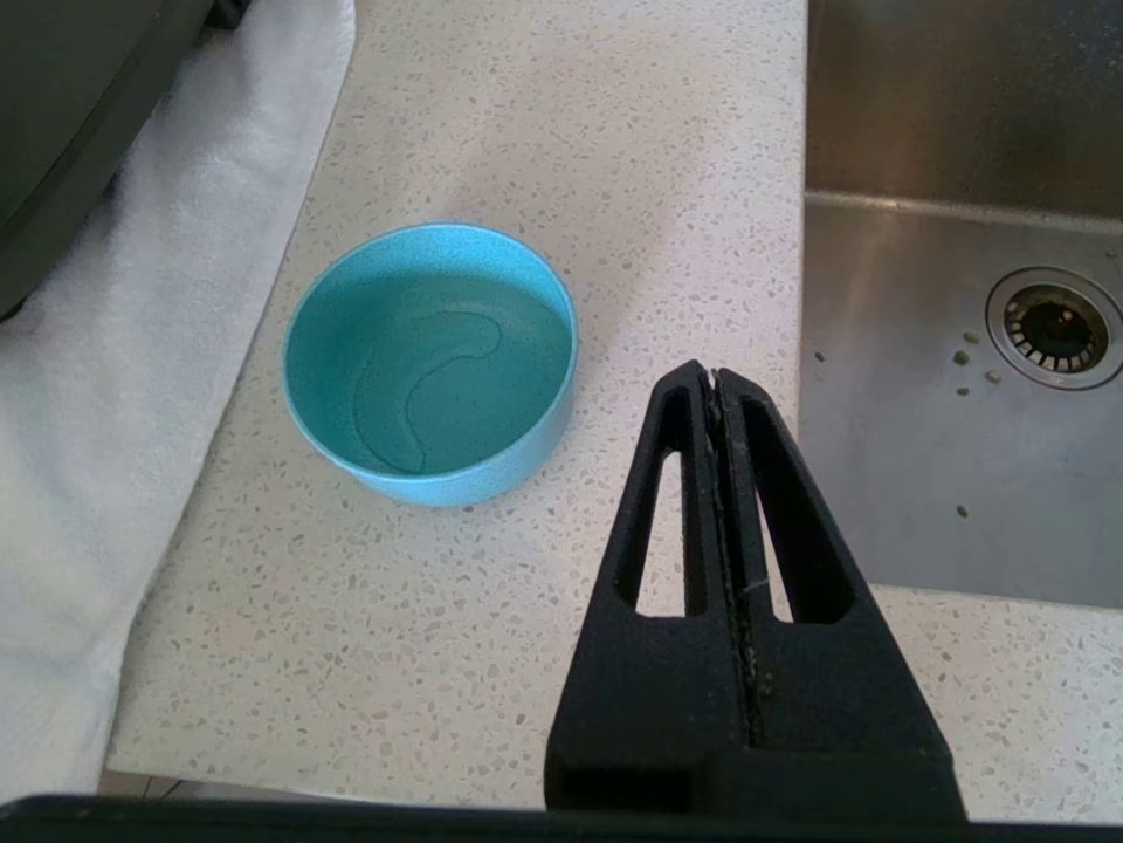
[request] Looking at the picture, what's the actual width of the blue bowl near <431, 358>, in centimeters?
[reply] The blue bowl near <431, 358>: about 11.6 cm.
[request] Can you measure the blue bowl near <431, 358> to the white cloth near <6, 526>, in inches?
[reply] That's roughly 7.3 in.
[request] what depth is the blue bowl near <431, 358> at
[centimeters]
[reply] The camera is 33.9 cm from the blue bowl near <431, 358>.
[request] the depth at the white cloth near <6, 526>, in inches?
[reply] 12.2 in.
